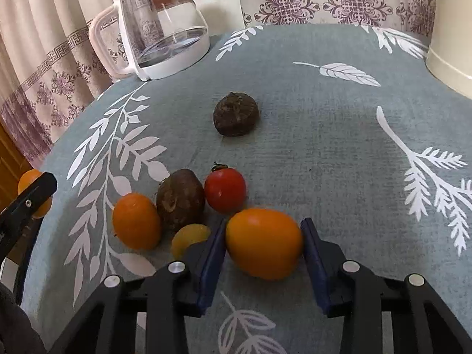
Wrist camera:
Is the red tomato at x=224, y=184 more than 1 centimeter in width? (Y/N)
Y.

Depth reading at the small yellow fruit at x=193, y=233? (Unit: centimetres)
12.1 centimeters.

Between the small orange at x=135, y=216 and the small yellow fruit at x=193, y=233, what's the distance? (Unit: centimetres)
4.2 centimeters.

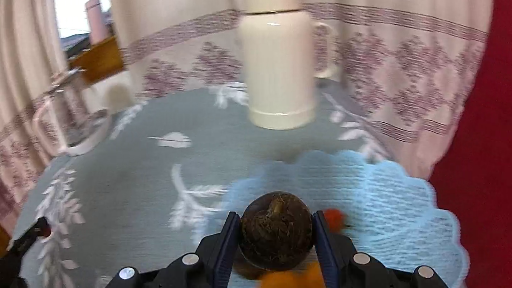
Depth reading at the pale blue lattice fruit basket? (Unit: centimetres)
18.7 centimeters.

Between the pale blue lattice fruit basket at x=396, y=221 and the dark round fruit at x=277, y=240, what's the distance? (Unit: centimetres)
14.7 centimeters.

